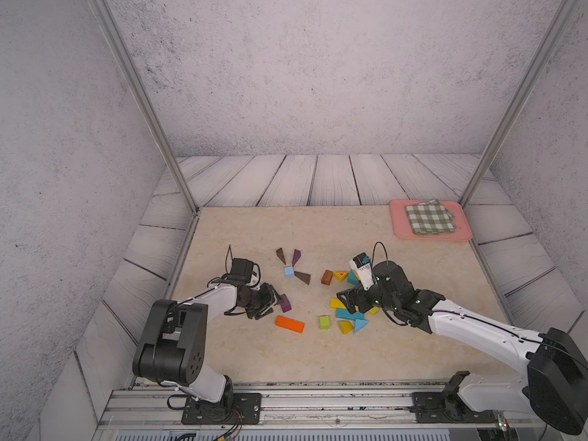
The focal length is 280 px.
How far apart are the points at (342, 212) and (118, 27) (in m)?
0.93
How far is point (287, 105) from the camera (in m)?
0.94
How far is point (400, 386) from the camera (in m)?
0.81
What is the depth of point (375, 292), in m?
0.72
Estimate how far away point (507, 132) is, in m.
0.97
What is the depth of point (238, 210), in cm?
124.0
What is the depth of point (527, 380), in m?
0.43
